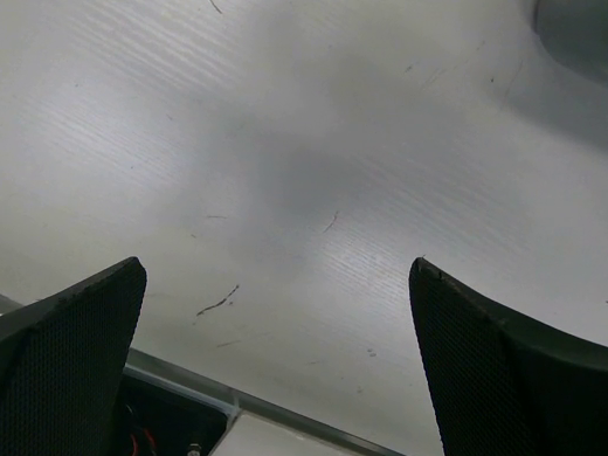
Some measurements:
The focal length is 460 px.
Tell me the distance between the camera and the surface at (138, 308). Tell me briefly. Around 14.0cm.
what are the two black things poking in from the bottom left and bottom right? the gripper's fingers
How much more distant from the viewpoint is the table near (268, 103) than the surface at (7, 340)? Tell me briefly. Around 18.7cm deeper.
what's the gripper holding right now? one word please nothing
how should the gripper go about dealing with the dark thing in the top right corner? move over until all of it is in view before trying to grasp it, since only part of it shows here.
Measure how far the surface at (138, 308) and the table near (268, 103) are from each other. Tell me briefly. About 16.4cm apart.
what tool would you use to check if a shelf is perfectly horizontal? a spirit level
